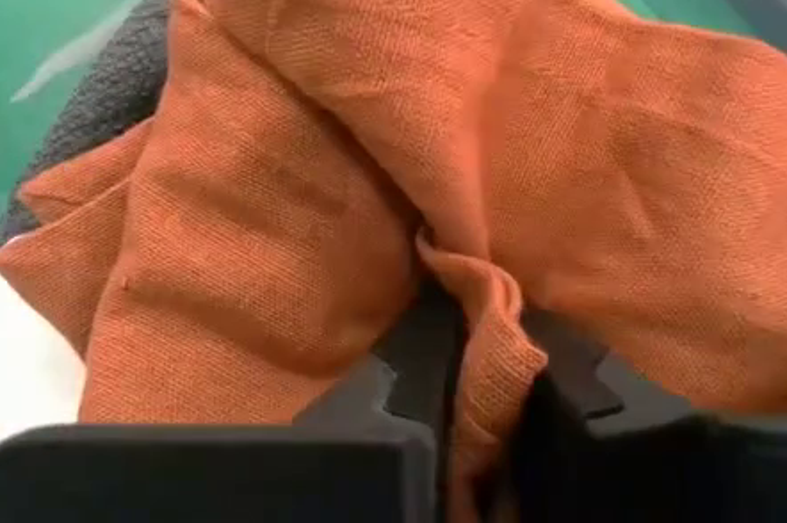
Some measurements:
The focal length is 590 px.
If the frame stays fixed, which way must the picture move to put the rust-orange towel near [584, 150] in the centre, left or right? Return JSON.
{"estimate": "left"}
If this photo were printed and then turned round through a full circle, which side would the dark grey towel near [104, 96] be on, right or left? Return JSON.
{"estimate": "left"}
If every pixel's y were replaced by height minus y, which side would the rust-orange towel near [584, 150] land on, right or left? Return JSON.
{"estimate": "right"}
